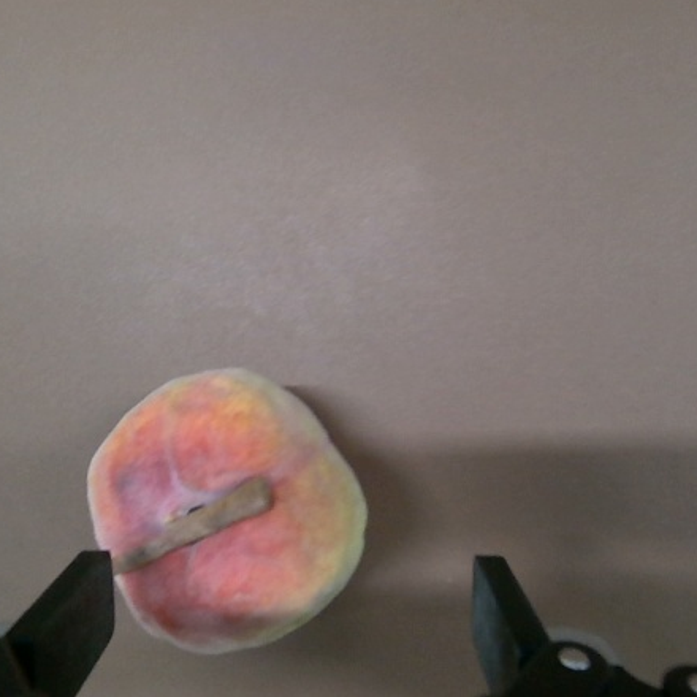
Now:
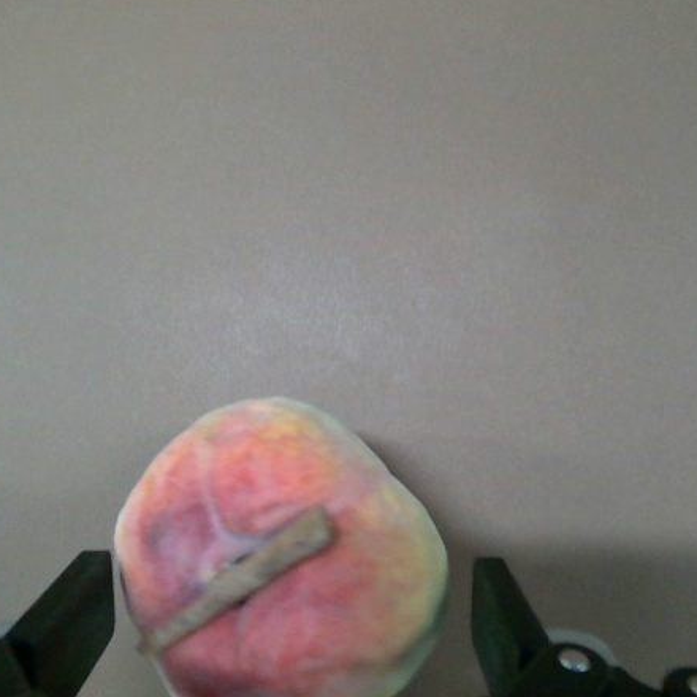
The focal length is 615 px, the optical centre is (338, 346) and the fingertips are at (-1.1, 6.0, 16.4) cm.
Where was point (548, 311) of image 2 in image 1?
[426, 261]
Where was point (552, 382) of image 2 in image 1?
[432, 324]
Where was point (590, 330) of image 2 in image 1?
[462, 276]
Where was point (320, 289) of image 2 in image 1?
[227, 254]
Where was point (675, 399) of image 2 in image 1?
[536, 332]
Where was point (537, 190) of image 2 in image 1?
[413, 152]
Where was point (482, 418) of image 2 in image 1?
[375, 359]
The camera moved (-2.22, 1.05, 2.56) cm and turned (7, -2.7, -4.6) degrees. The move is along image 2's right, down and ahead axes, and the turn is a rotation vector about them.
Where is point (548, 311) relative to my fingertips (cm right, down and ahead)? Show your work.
Match in image 1: (426, 261)
Lens distortion: small
With the camera's turn undone = (426, 261) rotated by (-7, 2.7, 4.6) degrees = (458, 345)
Parallax in x = 458 - 548 = -90 px
Pixels from centre = 458 - 338 = 120 px
Depth = (focal length * move right - pixels from centre * move ahead) / parallax = (615 * (-2.22) - 120 * 2.56) / (-90) = (-1365.3 - 307.2) / (-90) = -1672.5 / (-90) = 18.6 cm
Right of the camera = (x - centre x) * depth / focal length = (548 - 338) * 18.6 / 615 = 6.4 cm
Down from the camera = (y - centre y) * depth / focal length = (311 - 346) * 18.6 / 615 = -1.1 cm
Offset = (right, down, depth) - fingertips = (6.4, -1.1, 18.6) - (-1.1, 6.0, 16.4) = (7.5, -7.1, 2.2) cm
Would closing now pinch that exact spot? no
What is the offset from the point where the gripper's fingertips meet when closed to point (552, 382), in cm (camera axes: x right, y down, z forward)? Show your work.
Match in image 1: (432, 324)
Lens distortion: small
With the camera's turn undone = (432, 324) rotated by (-7, 2.7, 4.6) degrees = (461, 408)
Parallax in x = 461 - 552 = -91 px
Pixels from centre = 461 - 338 = 123 px
Depth = (focal length * move right - pixels from centre * move ahead) / parallax = (615 * (-2.22) - 123 * 2.56) / (-91) = (-1365.3 - 314.88) / (-91) = -1680.18 / (-91) = 18.5 cm
Right of the camera = (x - centre x) * depth / focal length = (552 - 338) * 18.5 / 615 = 6.4 cm
Down from the camera = (y - centre y) * depth / focal length = (382 - 346) * 18.5 / 615 = 1.1 cm
Offset = (right, down, depth) - fingertips = (6.4, 1.1, 18.5) - (-1.1, 6.0, 16.4) = (7.5, -4.9, 2.1) cm
Would closing now pinch that exact spot? no
